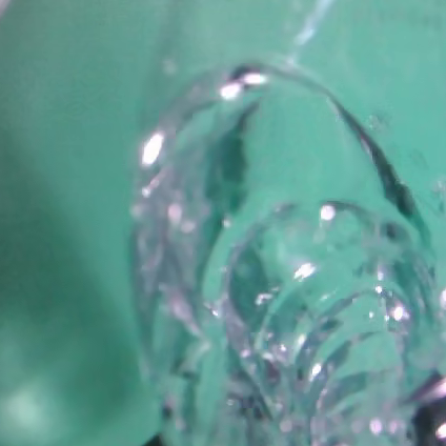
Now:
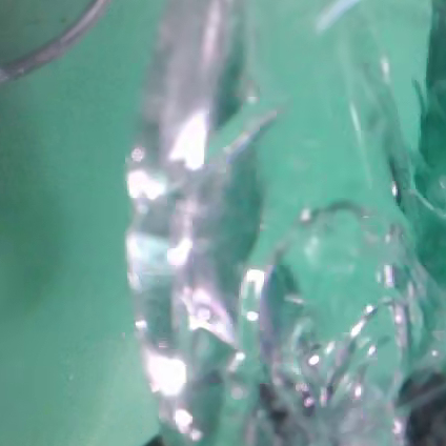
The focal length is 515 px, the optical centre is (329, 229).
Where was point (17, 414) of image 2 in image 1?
[124, 417]
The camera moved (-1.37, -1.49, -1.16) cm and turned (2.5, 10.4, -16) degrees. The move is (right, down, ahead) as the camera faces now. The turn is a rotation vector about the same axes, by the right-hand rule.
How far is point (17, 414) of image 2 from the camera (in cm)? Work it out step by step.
In image 1: (124, 417)
Lens distortion: small
Without the rotation = (124, 417) rotated by (-2.5, -10.4, 16) degrees = (-53, 378)
Disparity in x = -53 - 17 = -70 px
Pixels from centre = -53 - 329 = -382 px
Depth = (focal length · move right - pixels from centre · move ahead) / disparity = (515 · (-1.37) - (-382) · (-1.16)) / (-70) = (-705.55 - 443.12) / (-70) = -1148.67 / (-70) = 16.4 cm
